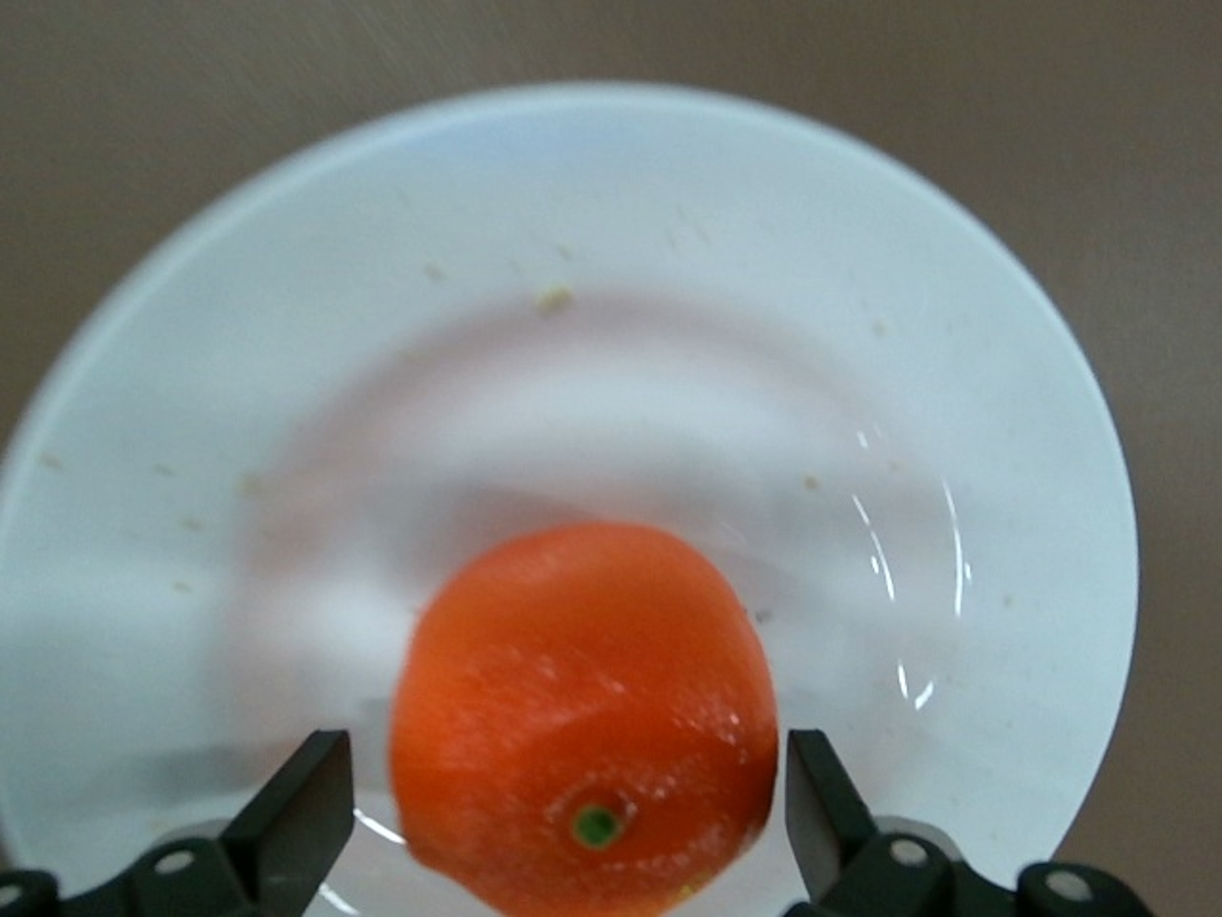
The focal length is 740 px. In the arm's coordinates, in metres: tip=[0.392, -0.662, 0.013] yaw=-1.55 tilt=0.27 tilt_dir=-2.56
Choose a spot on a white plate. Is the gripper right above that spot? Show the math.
White plate: pixel (573, 268)
Going straight down, the gripper lands at: (570, 746)
Error right in the image ~ 0.006 m
Error up in the image ~ 0.103 m
Image right, in the arm's axes = (cos(yaw), sin(yaw)) = (cos(-1.55), sin(-1.55)) = (0.021, -1.000)
Image up, in the arm's axes = (-sin(yaw), cos(yaw)) = (1.000, 0.021)
Move = error right * image right + error up * image up = 0.006 * (0.021, -1.000) + 0.103 * (1.000, 0.021) = (0.103, -0.004) m
Goal = tip + move = (0.392, -0.662) + (0.103, -0.004) = (0.495, -0.666) m
Length of the move = sqrt(0.103**2 + (-0.004)**2) = 0.103 m
Lined up (within 0.02 m)? 0.103 >= 0.02, so no
